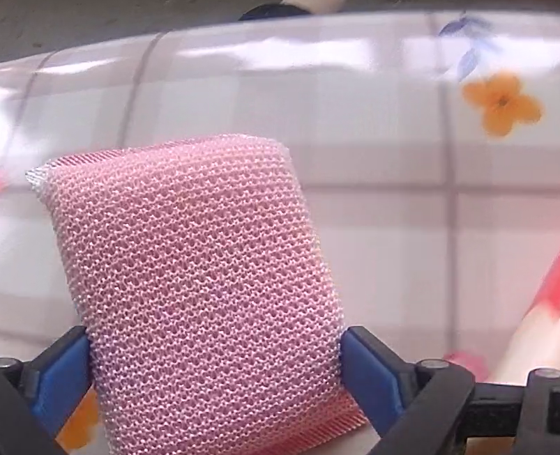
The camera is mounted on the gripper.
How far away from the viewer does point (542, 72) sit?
roughly 21.3 cm
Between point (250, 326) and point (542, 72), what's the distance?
roughly 18.2 cm
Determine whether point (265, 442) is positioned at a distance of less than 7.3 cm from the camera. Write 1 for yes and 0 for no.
0
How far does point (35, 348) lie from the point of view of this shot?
roughly 19.7 cm
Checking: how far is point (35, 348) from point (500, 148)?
roughly 20.8 cm
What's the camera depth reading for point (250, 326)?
roughly 12.7 cm
